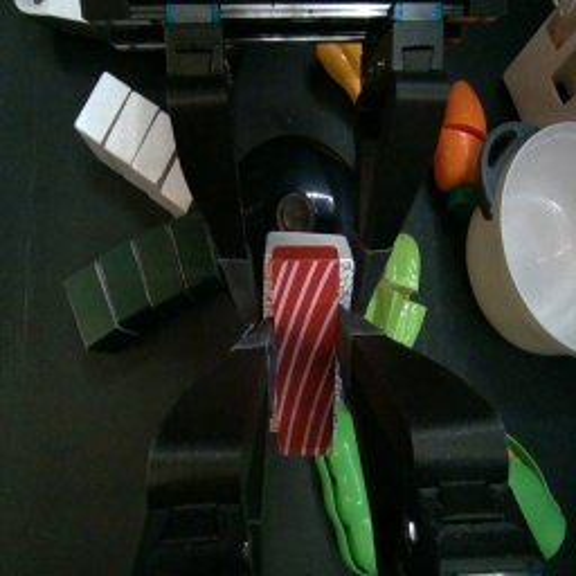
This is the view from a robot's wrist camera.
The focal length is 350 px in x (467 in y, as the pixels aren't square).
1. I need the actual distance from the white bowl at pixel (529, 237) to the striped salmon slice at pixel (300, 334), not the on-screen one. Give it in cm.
22.7
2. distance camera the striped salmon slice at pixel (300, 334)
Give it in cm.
13.0
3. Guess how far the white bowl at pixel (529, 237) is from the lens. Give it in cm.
26.5
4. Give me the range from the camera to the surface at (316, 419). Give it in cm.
13.6
